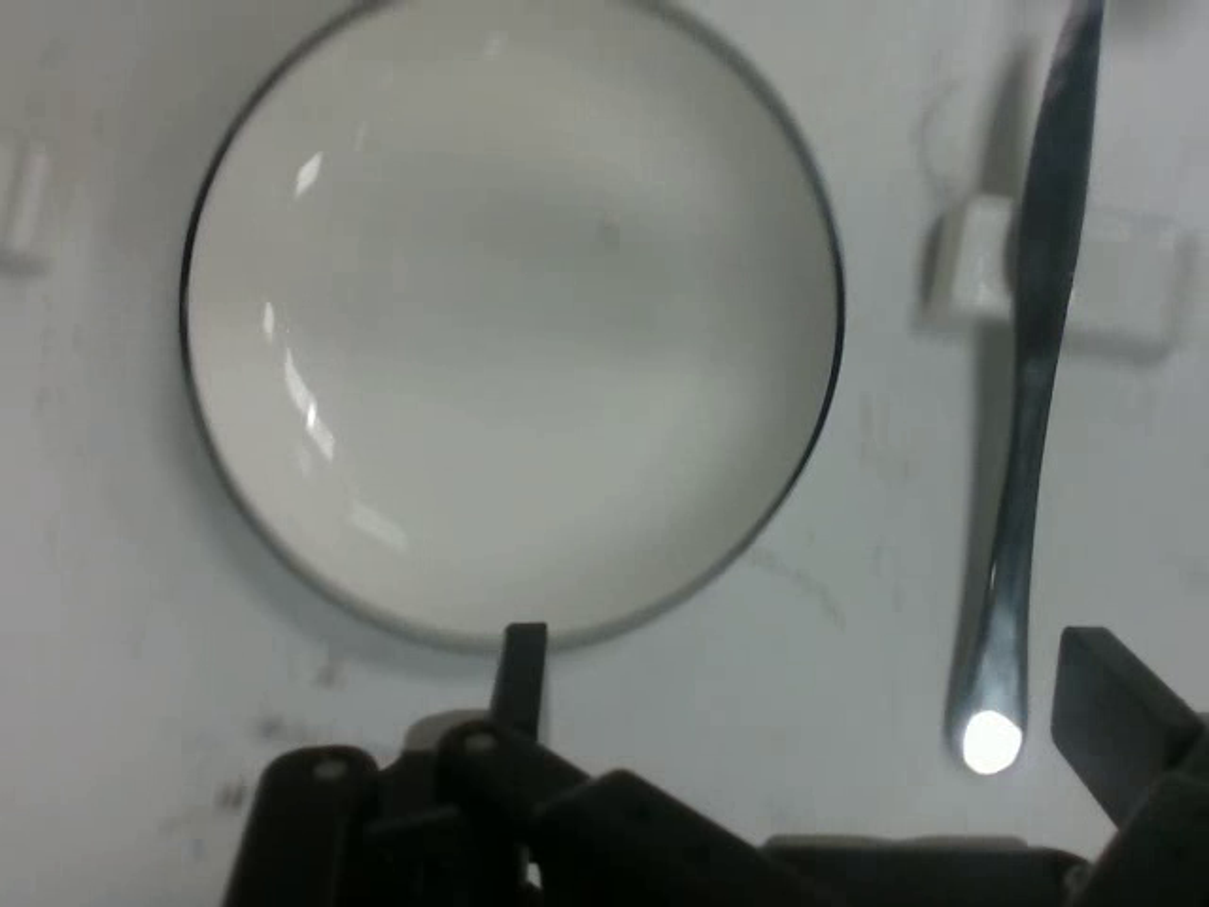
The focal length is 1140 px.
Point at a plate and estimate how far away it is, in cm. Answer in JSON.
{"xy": [514, 288], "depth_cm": 33.3}
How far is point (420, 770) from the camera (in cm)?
13.2
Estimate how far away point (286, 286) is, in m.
0.325
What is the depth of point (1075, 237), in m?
0.316
